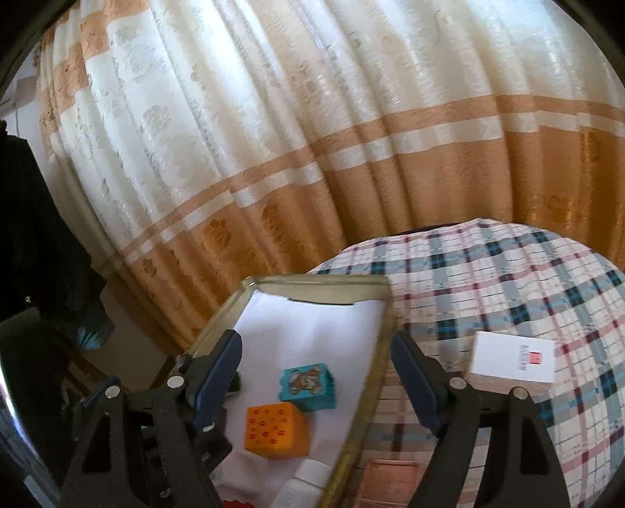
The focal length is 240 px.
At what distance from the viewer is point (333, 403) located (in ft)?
0.59

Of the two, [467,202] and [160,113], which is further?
[160,113]

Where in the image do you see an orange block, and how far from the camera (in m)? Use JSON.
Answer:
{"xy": [275, 430], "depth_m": 0.143}

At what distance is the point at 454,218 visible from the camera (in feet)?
1.16

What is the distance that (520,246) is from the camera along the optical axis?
224 mm

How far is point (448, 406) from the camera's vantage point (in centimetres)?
6.1

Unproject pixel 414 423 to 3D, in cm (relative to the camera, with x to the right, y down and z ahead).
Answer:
(7.9, 12.3, 15.0)

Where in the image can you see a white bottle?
(305, 483)

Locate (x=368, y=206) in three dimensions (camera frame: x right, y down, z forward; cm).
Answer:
(9.5, -11.1, 40.9)

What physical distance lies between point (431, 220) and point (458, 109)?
0.639 feet

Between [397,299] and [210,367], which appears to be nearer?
[210,367]

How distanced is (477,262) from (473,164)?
0.16 m

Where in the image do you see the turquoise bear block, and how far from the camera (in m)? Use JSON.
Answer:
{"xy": [309, 385], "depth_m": 0.176}

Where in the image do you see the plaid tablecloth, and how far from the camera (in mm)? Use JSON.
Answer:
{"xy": [488, 281], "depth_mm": 221}

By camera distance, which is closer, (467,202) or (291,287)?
(291,287)

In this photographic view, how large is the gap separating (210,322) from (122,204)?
26.86 inches

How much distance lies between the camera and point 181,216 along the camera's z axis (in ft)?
1.67

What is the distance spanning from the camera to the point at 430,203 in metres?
0.35

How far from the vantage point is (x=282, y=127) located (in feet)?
1.15

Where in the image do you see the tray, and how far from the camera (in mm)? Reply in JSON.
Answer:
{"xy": [320, 279], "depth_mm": 276}

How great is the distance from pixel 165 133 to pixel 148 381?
4.365 ft

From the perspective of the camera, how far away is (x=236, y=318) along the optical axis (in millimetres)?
300
